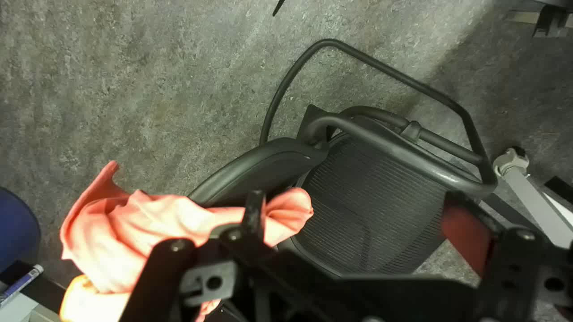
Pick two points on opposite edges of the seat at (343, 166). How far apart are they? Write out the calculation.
True size: about 76.2 cm
Endpoints: (269, 107), (439, 243)
Apparent size = sqrt((439 - 269)^2 + (243 - 107)^2) = 218 px
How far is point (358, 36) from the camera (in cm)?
112.2
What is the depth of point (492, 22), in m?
1.02
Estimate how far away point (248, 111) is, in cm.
133.0
